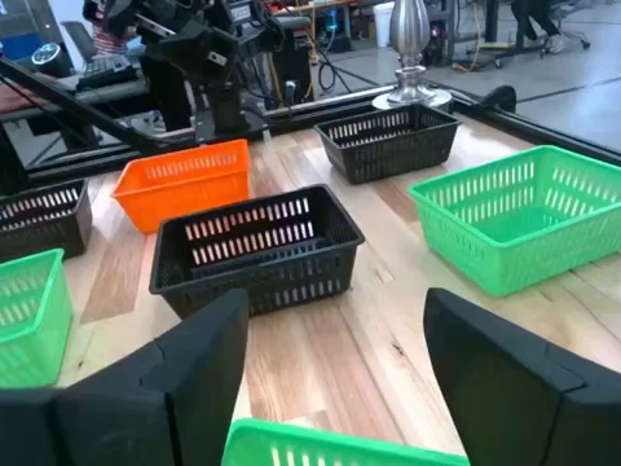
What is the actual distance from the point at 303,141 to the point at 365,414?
20.15 inches

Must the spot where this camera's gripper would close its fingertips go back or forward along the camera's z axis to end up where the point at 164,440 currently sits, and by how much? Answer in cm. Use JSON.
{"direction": "back", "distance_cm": 5.4}

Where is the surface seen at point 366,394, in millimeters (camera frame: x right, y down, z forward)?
(36, 104, 270)

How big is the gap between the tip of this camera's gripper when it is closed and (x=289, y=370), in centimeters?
19.9

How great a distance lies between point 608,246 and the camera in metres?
0.350

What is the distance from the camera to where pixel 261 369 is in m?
0.295

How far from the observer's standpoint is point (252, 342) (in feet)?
1.043

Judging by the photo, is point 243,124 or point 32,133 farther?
point 32,133

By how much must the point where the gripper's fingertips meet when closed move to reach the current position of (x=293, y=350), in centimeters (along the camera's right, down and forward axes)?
(-1.9, 6.7, 19.8)

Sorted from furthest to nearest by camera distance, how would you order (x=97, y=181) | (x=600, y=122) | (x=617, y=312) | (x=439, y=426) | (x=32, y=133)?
(x=600, y=122) > (x=32, y=133) > (x=97, y=181) > (x=617, y=312) > (x=439, y=426)

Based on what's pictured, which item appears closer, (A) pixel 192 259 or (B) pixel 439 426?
(B) pixel 439 426

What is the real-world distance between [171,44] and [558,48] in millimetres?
3695

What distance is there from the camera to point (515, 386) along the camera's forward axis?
0.228 feet

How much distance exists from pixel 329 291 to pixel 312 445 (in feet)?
0.556

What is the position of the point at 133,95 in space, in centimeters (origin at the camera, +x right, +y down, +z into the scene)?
(-45.2, -35.2, 104.6)

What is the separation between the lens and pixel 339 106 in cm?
79.0

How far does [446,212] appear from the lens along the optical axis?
340mm

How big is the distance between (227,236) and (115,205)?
0.818 feet

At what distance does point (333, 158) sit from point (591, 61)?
3.271 m

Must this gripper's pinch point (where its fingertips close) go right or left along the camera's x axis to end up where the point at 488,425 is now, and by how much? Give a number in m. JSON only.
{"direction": "right", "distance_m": 0.027}

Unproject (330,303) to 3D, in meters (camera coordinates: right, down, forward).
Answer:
(0.016, 0.058, 0.346)

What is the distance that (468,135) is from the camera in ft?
2.053

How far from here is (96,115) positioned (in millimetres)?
639

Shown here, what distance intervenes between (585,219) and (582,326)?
7.9 cm

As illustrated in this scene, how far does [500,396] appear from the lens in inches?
2.90

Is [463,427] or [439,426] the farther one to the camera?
[439,426]

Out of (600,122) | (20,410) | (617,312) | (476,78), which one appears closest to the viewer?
(20,410)
